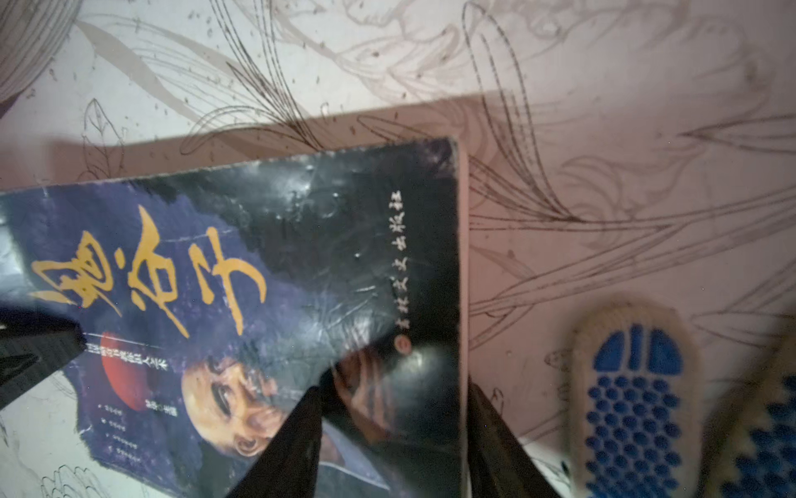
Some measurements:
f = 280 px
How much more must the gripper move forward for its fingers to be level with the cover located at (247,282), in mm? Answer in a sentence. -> The fingertips would draw level with the cover located at (247,282) after a forward move of 21 millimetres.
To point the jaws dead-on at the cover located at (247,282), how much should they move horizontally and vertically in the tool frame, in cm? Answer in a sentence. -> To center the cover located at (247,282) on the tool axis, the gripper moves 4.9 centimetres to the left and 3.2 centimetres up.
